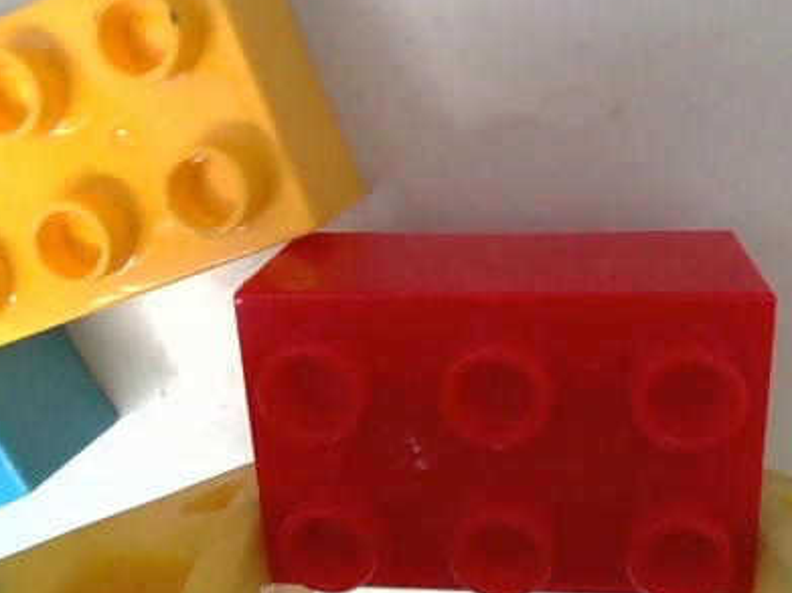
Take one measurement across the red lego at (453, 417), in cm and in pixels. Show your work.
True size ≈ 4.7 cm
Edges: (252, 417), (764, 417)
Apparent size = 764 - 252 = 512 px
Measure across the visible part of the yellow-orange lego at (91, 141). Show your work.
True size ≈ 3.1 cm
Edges: (35, 3), (151, 288)
Apparent size = √((151 - 35)² + (288 - 3)²) = 308 px
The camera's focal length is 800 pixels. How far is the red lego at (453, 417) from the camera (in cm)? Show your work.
Depth = focal length · true size / apparent size = 800 · 4.7 / 512 = 7.3 cm
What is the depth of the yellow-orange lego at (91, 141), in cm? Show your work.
Depth = focal length · true size / apparent size = 800 · 3.1 / 308 = 8.1 cm
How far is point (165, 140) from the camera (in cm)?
8.0
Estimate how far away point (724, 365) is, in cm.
6.8
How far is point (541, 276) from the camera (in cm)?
7.5
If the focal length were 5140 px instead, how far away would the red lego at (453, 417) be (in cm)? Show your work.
Depth = focal length · true size / apparent size = 5140 · 4.7 / 512 = 47.2 cm
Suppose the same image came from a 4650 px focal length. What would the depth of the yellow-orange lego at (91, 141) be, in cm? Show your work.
Depth = focal length · true size / apparent size = 4650 · 3.1 / 308 = 46.8 cm
